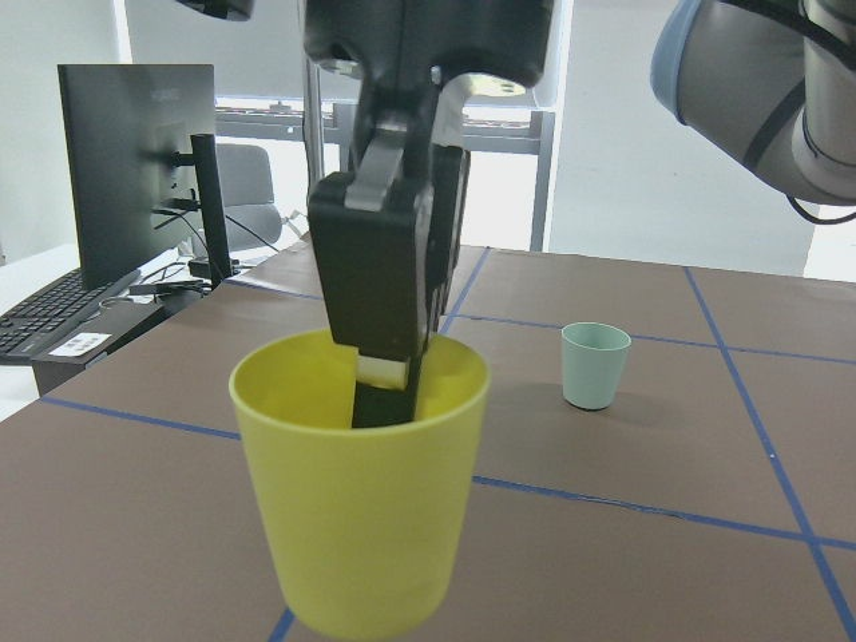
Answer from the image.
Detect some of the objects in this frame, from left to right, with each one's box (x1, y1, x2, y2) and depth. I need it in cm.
1. black keyboard: [0, 269, 139, 365], 110.3 cm
2. black computer monitor: [59, 64, 215, 288], 93.0 cm
3. light green cup: [562, 322, 631, 411], 69.3 cm

